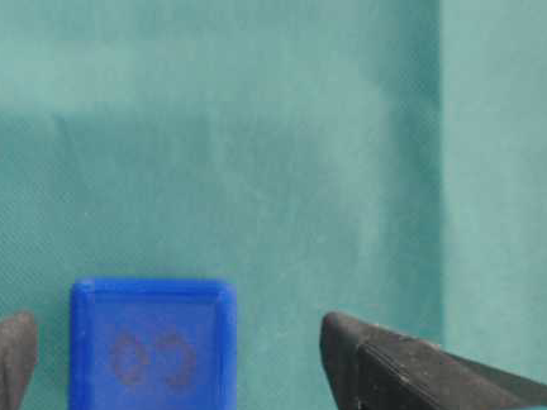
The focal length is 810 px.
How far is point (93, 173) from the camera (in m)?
0.23
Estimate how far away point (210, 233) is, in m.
0.23
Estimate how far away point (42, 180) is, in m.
0.23
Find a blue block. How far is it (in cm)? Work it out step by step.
Position in the image: (152, 342)
Edge pixels: (72, 357), (235, 359)
Size in the image = √((235 - 72)² + (359 - 357)²) = 163 px
True size ≈ 3.7 cm
Distance = focal length · true size / size in the image = 810 · 3.7 / 163 = 18.4 cm
